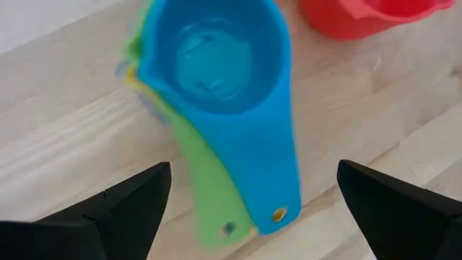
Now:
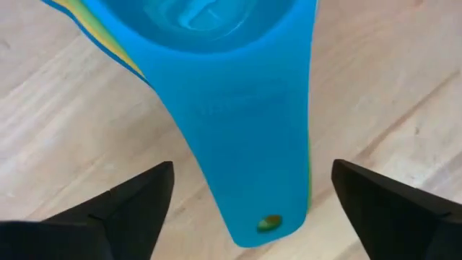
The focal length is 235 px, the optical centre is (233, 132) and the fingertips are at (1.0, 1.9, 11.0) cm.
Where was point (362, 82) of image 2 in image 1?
[331, 141]
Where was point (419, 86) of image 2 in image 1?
[371, 149]
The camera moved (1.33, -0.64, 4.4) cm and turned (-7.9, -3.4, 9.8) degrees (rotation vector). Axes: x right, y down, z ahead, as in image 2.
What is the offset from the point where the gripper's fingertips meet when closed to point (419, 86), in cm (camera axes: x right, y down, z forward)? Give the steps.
Same point in image 1: (371, 149)
Lens distortion: small
With the camera's turn undone = (371, 149) rotated by (7.9, 3.4, -9.8) degrees = (390, 91)
Disparity in x = 390 - 419 = -29 px
Pixels from centre = 390 - 233 = 157 px
Depth = (focal length * move right - pixels from centre * move ahead) / disparity = (235 * 1.33 - 157 * 4.4) / (-29) = (312.55 - 690.8) / (-29) = -378.25 / (-29) = 13.0 cm
Right of the camera: about 10.5 cm
Down from the camera: about -2.6 cm
Offset = (right, down, depth) - fingertips = (10.5, -2.6, 13.0) - (1.0, 1.9, 11.0) = (9.5, -4.5, 2.0) cm
Would the fingertips close on that exact spot? no
